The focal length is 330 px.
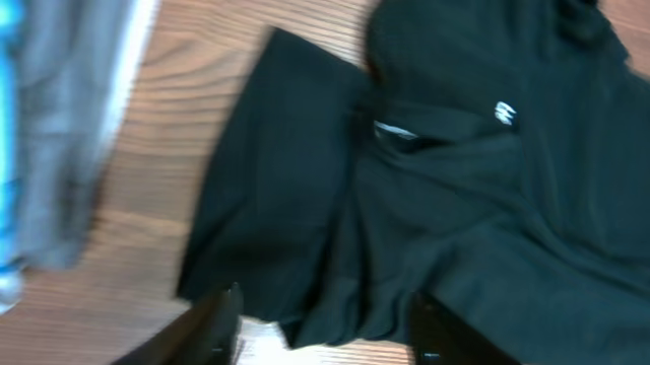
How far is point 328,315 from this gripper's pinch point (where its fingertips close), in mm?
145

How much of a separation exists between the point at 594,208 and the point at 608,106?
0.089 metres

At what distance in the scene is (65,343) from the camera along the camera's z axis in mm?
220

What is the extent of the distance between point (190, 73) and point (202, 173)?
6.8 cm

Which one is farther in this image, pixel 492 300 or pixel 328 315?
pixel 492 300

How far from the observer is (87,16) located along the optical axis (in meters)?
0.173

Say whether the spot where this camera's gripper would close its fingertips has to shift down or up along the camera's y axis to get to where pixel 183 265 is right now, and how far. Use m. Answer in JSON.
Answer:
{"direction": "down", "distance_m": 0.023}

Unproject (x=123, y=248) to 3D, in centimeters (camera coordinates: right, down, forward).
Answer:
(-13.8, 4.4, 22.2)

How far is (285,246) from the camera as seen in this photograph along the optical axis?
0.769 feet

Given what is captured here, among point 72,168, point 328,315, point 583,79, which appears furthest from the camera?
point 583,79

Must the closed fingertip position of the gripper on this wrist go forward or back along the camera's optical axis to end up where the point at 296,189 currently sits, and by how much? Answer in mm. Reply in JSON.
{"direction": "forward", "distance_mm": 142}

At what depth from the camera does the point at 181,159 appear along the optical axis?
22.4 cm

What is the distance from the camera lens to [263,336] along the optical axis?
244 millimetres

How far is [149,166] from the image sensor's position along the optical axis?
220 millimetres

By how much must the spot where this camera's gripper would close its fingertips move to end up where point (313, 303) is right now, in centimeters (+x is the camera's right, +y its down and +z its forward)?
(-0.8, 5.1, 13.6)

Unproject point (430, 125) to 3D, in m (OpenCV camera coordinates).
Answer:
(0.078, -0.044, 0.250)

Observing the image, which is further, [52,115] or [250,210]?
[250,210]

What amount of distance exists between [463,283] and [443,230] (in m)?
0.048

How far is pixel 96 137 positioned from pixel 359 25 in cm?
18.8

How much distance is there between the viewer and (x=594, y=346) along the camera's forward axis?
0.987 ft

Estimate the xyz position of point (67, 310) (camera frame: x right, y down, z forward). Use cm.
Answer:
(-17.3, 8.5, 21.8)

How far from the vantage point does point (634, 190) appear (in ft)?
0.969

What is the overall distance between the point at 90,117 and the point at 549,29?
329 millimetres

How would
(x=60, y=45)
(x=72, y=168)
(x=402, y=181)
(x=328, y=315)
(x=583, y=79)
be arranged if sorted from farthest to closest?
(x=583, y=79)
(x=402, y=181)
(x=328, y=315)
(x=72, y=168)
(x=60, y=45)

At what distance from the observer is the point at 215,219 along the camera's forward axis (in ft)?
0.750

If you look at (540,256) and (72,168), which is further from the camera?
(540,256)

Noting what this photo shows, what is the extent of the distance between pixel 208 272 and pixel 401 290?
0.453ft
